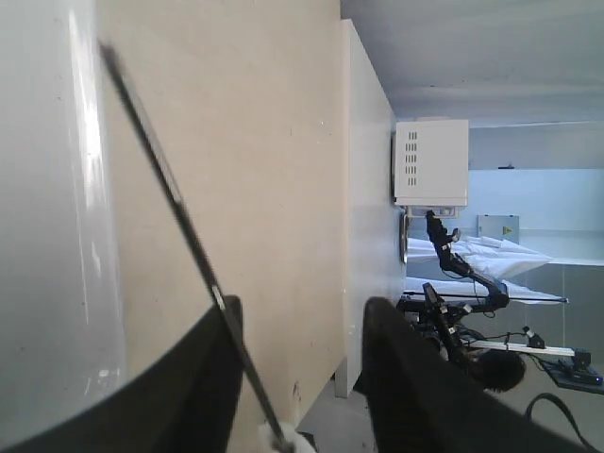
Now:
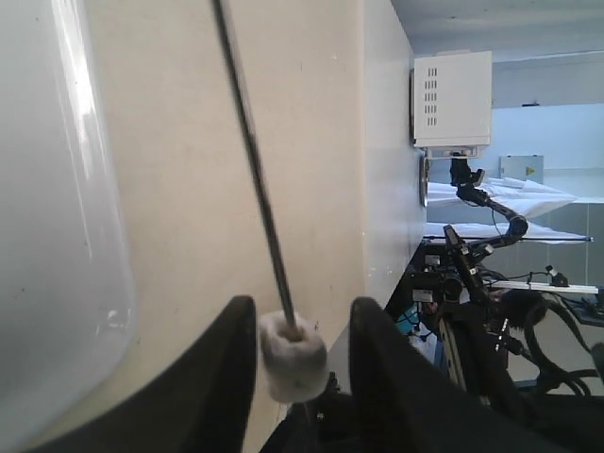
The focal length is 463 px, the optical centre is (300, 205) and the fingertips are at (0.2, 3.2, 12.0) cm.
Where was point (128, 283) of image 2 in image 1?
[120, 339]
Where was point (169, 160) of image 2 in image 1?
[166, 222]
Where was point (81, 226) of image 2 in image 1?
[81, 285]
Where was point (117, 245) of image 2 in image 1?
[112, 302]
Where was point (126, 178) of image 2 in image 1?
[126, 240]
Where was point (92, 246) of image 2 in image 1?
[89, 305]
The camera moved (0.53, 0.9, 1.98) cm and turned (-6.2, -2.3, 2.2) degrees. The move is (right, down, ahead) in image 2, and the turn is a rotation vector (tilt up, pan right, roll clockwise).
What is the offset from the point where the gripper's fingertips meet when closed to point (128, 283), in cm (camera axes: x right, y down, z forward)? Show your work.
In image 1: (120, 339)
Lens distortion: small
Corrected for the turn = (120, 339) rotated by (6.2, 2.3, -2.2) degrees = (149, 291)
Parallax in x = 149 - 128 = 21 px
Pixels from centre = 149 - 300 = -151 px
Depth = (focal length * move right - pixels from centre * move ahead) / parallax = (463 * 0.53 - (-151) * 1.98) / 21 = (245.39 - (-298.98)) / 21 = 544.37 / 21 = 25.9 cm
Right of the camera = (x - centre x) * depth / focal length = (128 - 300) * 25.9 / 463 = -9.6 cm
Down from the camera = (y - centre y) * depth / focal length = (283 - 205) * 25.9 / 463 = 4.4 cm
From the fingertips = (right, down, depth) - fingertips = (-9.6, 4.4, 25.9) - (0.2, 3.2, 12.0) = (-9.8, 1.2, 13.9) cm
Between the fingers? no
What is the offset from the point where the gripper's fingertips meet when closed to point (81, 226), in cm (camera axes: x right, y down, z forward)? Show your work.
In image 1: (81, 285)
Lens distortion: small
Corrected for the turn = (81, 285) rotated by (6.2, 2.3, -2.2) degrees = (108, 241)
Parallax in x = 108 - 81 = 27 px
Pixels from centre = 108 - 300 = -192 px
Depth = (focal length * move right - pixels from centre * move ahead) / parallax = (463 * 0.53 - (-192) * 1.98) / 27 = (245.39 - (-380.16)) / 27 = 625.55 / 27 = 23.2 cm
Right of the camera = (x - centre x) * depth / focal length = (81 - 300) * 23.2 / 463 = -11.0 cm
Down from the camera = (y - centre y) * depth / focal length = (226 - 205) * 23.2 / 463 = 1.1 cm
From the fingertips = (right, down, depth) - fingertips = (-11.0, 1.1, 23.2) - (0.2, 3.2, 12.0) = (-11.2, -2.1, 11.2) cm
Between the fingers? no
